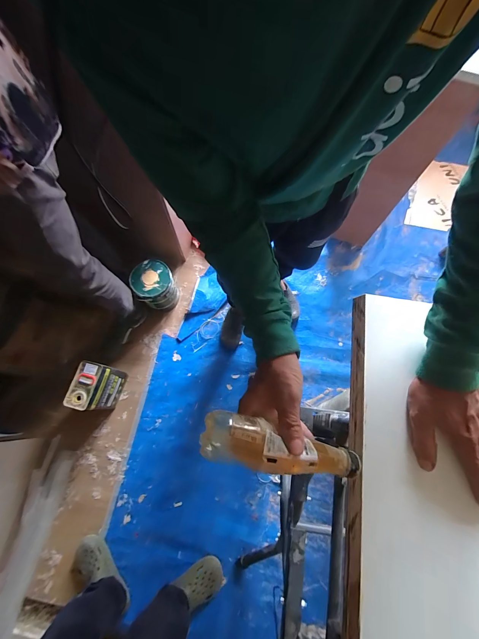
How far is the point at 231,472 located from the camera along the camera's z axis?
114.0cm

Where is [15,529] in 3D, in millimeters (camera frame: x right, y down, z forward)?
(-904, 848, 1083)

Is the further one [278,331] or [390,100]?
[278,331]

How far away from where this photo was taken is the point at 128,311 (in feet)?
3.782

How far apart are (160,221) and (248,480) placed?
1.277 meters

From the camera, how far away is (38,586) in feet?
3.391

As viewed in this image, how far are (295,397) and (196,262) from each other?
1.271 metres

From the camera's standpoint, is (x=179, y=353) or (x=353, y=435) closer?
(x=353, y=435)

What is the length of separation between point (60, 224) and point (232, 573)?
1.335 m

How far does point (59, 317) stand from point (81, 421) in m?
0.523

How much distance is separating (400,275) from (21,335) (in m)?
1.906

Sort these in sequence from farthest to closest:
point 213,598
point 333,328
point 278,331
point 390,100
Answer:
point 333,328 > point 213,598 > point 278,331 > point 390,100

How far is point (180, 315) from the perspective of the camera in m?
1.382

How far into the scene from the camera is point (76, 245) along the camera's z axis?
747 millimetres

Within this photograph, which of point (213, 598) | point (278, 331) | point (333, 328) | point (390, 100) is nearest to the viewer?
point (390, 100)

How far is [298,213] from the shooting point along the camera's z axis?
1.895 feet

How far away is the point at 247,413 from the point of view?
320 mm

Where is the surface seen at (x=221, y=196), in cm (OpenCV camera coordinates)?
(-2.3, -15.3, 33.4)

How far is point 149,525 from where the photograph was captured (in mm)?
1080

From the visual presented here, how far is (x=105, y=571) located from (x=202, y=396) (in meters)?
0.705

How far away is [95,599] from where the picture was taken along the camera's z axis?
0.880 meters

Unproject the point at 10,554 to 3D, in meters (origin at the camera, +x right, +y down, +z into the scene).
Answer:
(-0.895, 0.919, 1.047)

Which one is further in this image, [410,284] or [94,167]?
[410,284]
